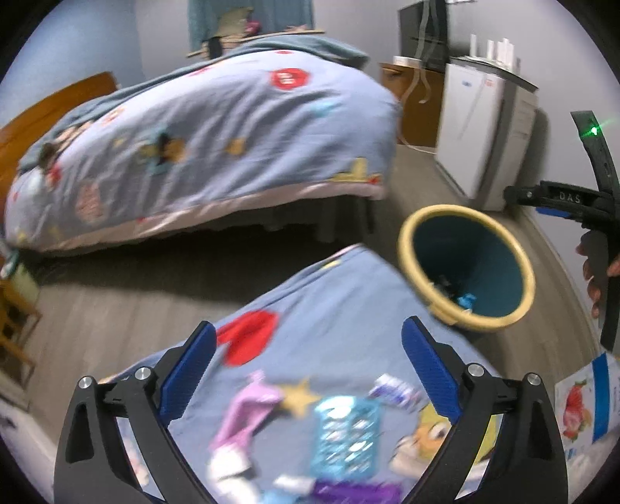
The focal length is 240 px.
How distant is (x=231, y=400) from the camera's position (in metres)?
0.234

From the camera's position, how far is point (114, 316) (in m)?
0.567

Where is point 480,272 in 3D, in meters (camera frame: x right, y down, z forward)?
(0.370, 0.035, 0.423)

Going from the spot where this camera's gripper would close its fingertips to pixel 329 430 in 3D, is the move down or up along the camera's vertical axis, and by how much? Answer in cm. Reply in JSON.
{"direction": "down", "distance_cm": 15.1}

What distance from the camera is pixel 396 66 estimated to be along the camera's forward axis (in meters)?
0.965

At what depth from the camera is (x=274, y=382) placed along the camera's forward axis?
0.250 metres

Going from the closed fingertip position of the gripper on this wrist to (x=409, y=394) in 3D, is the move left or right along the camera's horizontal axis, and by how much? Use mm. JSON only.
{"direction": "right", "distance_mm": 111}

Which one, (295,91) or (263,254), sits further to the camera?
(263,254)

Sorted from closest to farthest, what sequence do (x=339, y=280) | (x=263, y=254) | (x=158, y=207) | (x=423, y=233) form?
1. (x=339, y=280)
2. (x=423, y=233)
3. (x=158, y=207)
4. (x=263, y=254)

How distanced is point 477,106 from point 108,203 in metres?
1.236

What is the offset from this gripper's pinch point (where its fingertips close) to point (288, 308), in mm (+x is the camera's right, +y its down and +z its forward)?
(-28, 35, 181)

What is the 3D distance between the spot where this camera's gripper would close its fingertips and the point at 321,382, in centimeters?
16.0

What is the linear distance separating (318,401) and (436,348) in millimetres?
203

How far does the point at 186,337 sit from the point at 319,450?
470mm

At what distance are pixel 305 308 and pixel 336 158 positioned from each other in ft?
0.721

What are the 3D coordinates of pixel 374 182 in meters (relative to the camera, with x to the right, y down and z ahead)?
(0.093, -0.108, 0.329)

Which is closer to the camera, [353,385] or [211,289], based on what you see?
[353,385]

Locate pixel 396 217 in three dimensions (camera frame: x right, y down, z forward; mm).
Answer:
(302, -137, 796)

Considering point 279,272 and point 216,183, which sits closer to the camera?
point 216,183

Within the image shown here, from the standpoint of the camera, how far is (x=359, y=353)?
0.878ft

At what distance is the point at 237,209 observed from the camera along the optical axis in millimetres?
433

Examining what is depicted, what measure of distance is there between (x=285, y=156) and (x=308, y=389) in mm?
343

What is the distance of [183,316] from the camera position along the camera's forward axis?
1.873ft

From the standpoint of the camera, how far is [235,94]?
0.369 meters

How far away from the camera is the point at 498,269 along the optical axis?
368mm

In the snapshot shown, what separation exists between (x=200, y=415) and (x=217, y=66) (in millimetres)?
689

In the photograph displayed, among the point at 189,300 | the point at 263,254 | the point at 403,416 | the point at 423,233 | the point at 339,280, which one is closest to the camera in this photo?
the point at 403,416
